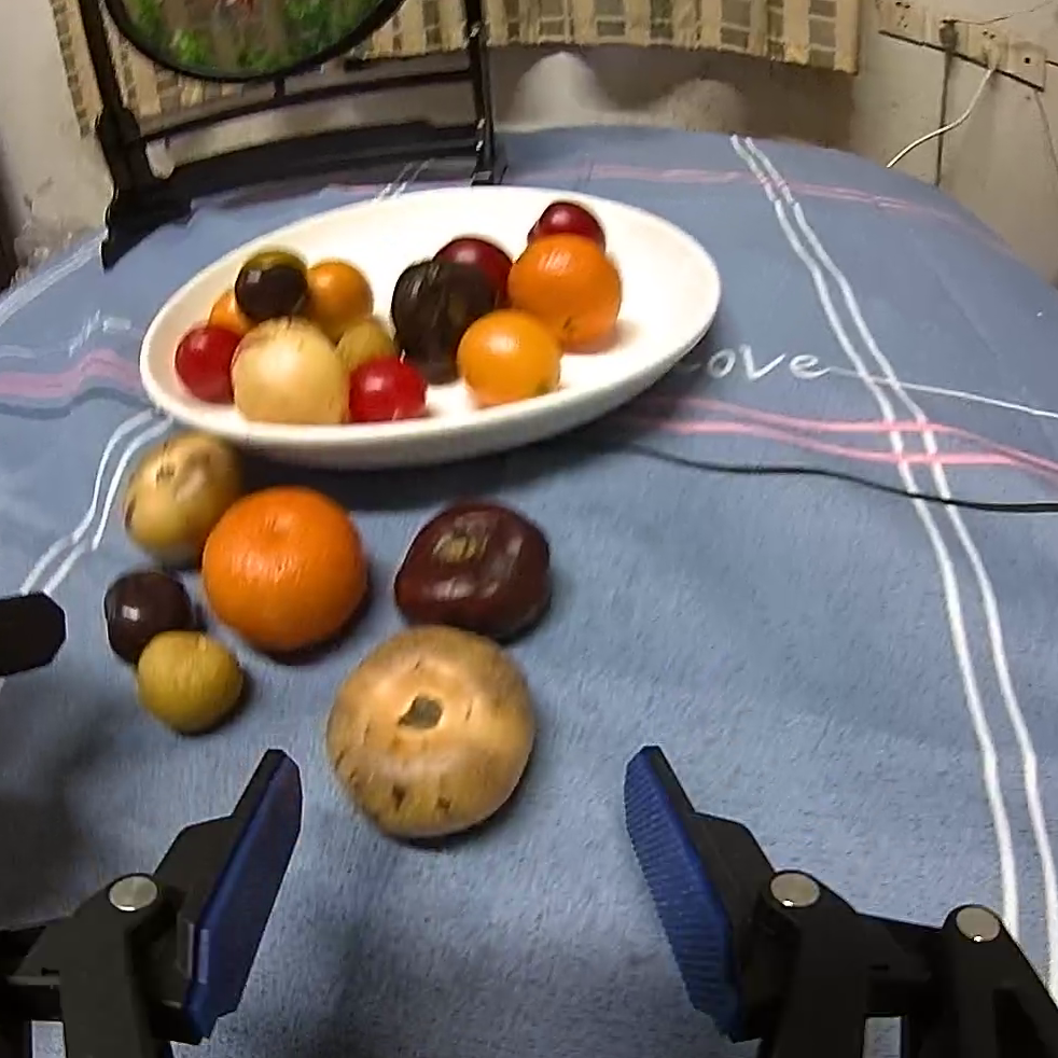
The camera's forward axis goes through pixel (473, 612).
1. Report the vector from the camera to the small dark plum as three numbers in centimeters, with axes x right, y up, z backward.
(-8.7, -0.6, -16.7)
2. What is the position of the striped pale melon in centimeters, measured from the camera along the axes x right, y up, z backward?
(-8.9, 3.0, -19.1)
